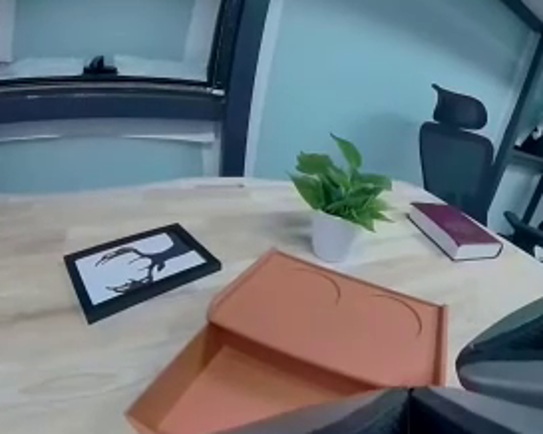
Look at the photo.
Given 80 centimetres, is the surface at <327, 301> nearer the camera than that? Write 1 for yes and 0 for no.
1
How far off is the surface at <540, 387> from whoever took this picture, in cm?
Approximately 7.4 centimetres.
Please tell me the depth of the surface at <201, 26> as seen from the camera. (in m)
Around 1.069 metres.
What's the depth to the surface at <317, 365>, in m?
Somewhere near 0.266 metres.
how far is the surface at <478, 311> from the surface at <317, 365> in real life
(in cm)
About 33.7 centimetres apart.
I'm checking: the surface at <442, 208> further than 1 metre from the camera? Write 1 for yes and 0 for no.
0
